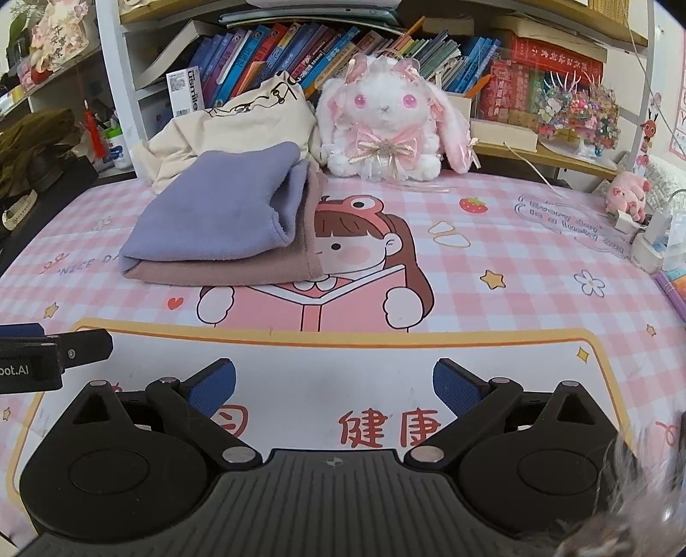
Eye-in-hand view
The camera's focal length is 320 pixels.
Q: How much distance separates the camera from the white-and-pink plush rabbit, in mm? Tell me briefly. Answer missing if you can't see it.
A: Depth: 361 mm.
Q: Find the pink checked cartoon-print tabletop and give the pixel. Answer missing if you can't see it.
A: (515,274)
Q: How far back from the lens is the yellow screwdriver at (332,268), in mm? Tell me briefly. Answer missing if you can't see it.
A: missing
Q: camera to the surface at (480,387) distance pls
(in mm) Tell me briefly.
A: Approximately 93 mm.
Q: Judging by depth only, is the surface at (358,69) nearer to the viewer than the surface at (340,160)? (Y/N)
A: Y
